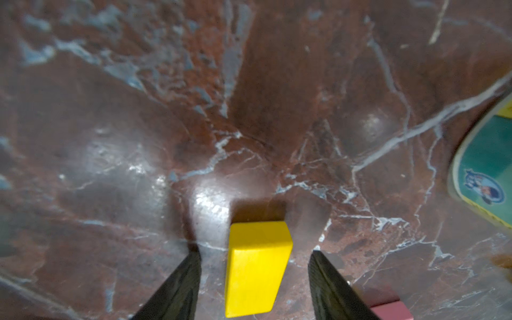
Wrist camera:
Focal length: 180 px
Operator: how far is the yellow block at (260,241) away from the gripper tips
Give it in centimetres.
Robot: Roughly 2.1 centimetres.
